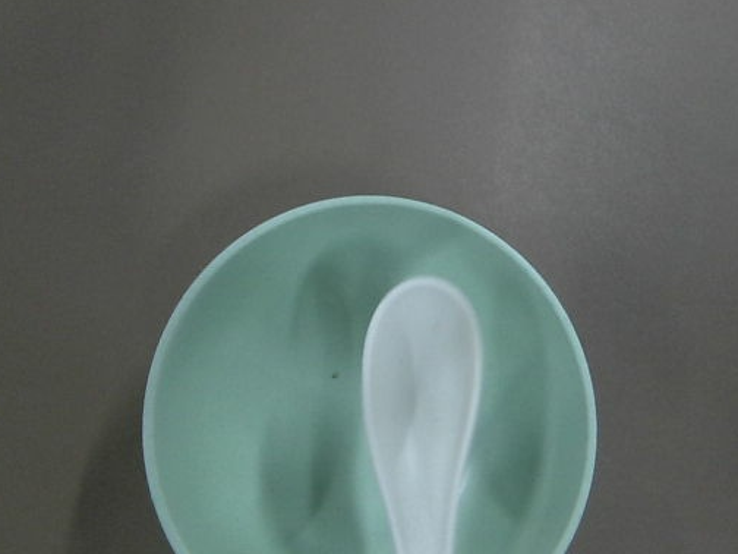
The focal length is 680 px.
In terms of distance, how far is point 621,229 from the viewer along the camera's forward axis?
289 millimetres

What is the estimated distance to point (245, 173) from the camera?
10.87 inches

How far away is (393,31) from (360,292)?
0.127 metres

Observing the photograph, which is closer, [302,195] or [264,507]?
[264,507]

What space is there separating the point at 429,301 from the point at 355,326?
42 mm

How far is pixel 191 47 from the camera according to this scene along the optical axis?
28.8 centimetres

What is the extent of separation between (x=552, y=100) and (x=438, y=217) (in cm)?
11.9

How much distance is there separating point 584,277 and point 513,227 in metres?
0.036

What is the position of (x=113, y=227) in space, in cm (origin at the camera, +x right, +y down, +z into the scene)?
(-9.7, -1.9, 26.5)

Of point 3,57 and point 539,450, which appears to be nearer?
point 539,450

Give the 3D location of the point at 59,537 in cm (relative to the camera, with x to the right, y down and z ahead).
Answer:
(-10.3, 8.7, 23.5)

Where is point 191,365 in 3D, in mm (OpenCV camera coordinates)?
(-54, 27, 212)

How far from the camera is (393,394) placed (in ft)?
0.698

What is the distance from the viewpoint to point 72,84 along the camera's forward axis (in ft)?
0.911

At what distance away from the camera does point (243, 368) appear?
237 mm

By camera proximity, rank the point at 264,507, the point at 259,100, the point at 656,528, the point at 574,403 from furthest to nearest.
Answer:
the point at 259,100 > the point at 656,528 > the point at 264,507 > the point at 574,403

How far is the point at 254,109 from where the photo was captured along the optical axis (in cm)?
28.4

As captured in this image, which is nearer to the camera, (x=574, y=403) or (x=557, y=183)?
(x=574, y=403)

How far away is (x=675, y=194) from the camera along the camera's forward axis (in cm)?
29.7

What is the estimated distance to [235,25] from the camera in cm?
29.3

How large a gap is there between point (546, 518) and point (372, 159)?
0.154m

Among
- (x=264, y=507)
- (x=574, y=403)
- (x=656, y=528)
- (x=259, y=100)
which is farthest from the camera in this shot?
(x=259, y=100)

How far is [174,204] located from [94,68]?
6.8 centimetres
